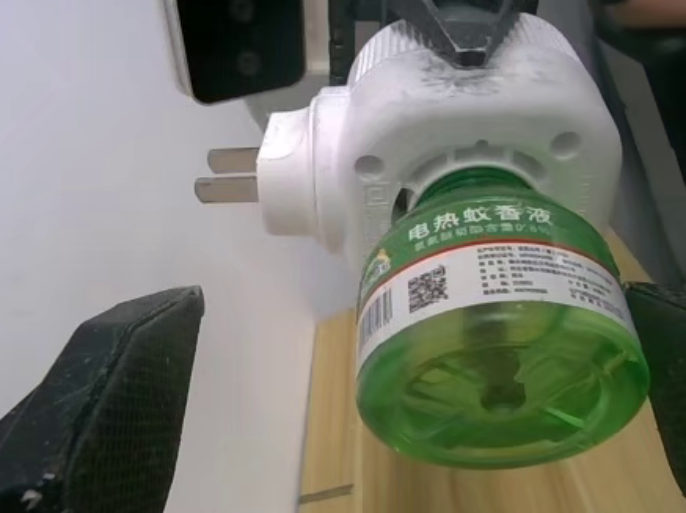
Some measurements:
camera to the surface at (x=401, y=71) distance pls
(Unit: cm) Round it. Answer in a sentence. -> The surface at (x=401, y=71) has a depth from the camera of 11 centimetres.
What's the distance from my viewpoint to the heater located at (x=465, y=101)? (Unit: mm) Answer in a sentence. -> Seen from the camera, the heater located at (x=465, y=101) lies at a depth of 107 millimetres.
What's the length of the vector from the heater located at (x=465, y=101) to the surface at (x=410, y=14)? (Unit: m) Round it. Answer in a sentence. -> A string stretched from the heater located at (x=465, y=101) to the surface at (x=410, y=14) would measure 0.03 metres.
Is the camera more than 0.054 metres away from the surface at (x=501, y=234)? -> Yes.
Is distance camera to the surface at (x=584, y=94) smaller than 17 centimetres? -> Yes.
